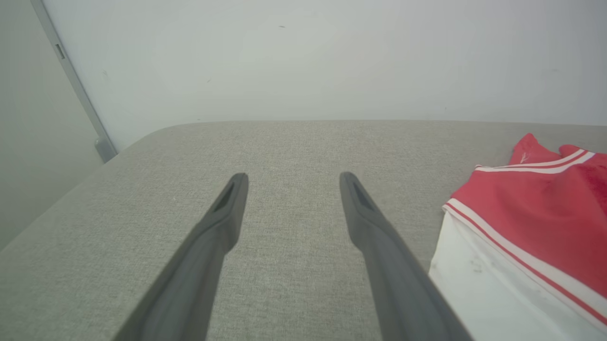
The range from the camera to the point at x=86, y=281 is 8.0 inches.
Taking depth into account, the point at x=74, y=109 and the point at x=413, y=69 are 36.6 inches apart.
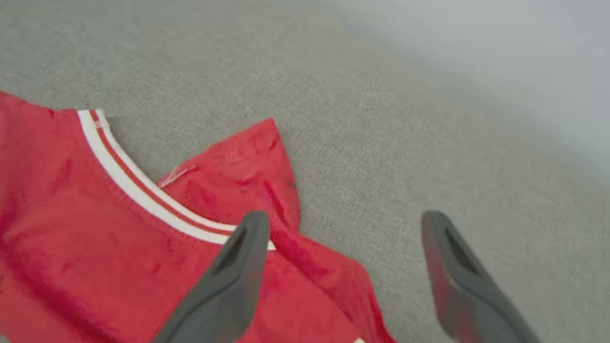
The range from the camera to the point at x=536, y=177 is 12.2 inches.
Taking depth into account, the point at x=407, y=324 and the point at x=187, y=167 are 6.8 inches apart.
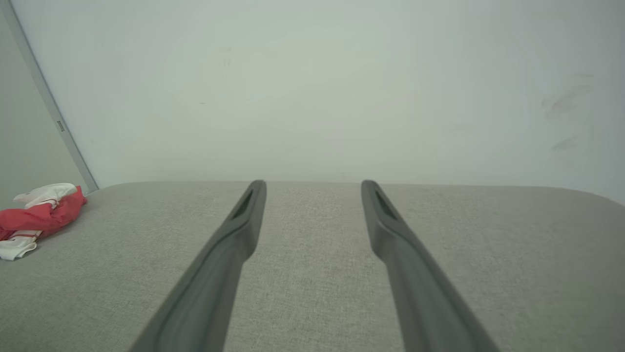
The range from the camera to the point at x=348, y=162 is 24.7 inches.
Taking depth into account, the point at x=218, y=25 and the point at x=327, y=52 are 10.7 inches apart.
